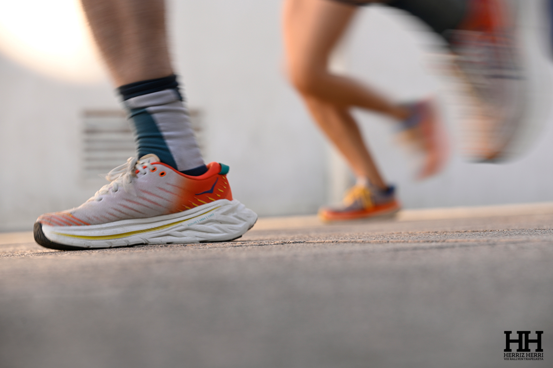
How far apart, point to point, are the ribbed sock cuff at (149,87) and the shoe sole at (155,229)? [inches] 7.5
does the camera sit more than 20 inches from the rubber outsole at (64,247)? yes
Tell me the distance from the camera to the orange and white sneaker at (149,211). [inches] 36.7
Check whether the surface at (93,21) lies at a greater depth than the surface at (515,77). no
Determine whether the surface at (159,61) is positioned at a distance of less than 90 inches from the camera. yes
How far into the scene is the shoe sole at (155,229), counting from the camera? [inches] 36.9
